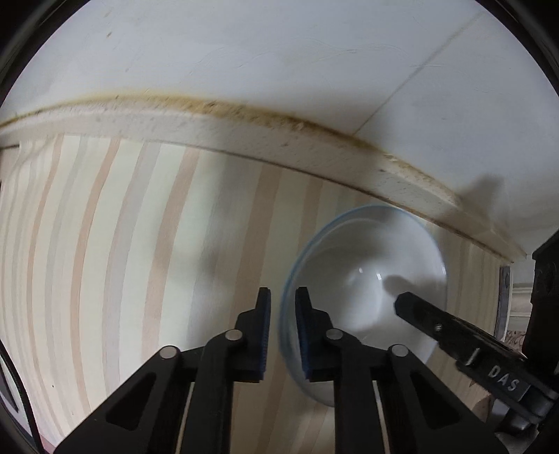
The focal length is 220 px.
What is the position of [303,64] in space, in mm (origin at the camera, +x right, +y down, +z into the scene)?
(15, -110, 104)

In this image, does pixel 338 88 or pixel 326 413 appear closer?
pixel 338 88

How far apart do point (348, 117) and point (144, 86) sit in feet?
0.555

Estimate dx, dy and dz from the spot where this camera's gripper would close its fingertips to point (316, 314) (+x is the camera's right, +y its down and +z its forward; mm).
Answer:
(16, 0, -40)

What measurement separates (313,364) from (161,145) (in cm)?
18.6

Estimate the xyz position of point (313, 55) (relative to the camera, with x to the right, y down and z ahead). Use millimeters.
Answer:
(20, -110, 95)

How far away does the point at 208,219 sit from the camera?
0.501 ft

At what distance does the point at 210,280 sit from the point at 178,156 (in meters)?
0.102

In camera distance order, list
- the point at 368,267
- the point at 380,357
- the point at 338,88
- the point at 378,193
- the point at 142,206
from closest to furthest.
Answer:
1. the point at 380,357
2. the point at 338,88
3. the point at 142,206
4. the point at 368,267
5. the point at 378,193

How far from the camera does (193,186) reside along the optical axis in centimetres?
15.3

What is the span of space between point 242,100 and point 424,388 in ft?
0.658

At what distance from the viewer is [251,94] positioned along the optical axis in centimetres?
13.6

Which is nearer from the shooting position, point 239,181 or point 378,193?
point 239,181

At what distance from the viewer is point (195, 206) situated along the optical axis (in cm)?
15.2

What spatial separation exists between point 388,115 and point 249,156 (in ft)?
0.382

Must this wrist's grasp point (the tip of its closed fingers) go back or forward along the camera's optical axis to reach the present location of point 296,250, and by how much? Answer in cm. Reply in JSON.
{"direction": "forward", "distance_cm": 3.4}

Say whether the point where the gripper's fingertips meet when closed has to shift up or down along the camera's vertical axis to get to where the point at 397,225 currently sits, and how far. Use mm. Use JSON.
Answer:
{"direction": "up", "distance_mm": 43}

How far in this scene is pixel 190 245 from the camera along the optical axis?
0.483 ft

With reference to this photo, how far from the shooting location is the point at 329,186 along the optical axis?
179 millimetres

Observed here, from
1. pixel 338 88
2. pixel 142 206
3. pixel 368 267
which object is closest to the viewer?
pixel 338 88

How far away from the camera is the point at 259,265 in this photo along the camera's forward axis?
0.515 ft

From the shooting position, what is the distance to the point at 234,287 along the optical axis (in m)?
0.151

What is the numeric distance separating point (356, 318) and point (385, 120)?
0.533 feet

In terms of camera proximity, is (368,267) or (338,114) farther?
(368,267)

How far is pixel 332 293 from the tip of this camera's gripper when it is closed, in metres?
0.054

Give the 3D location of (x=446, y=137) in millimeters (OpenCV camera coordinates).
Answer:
(138, -83, 125)

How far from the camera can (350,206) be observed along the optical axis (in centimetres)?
18.1
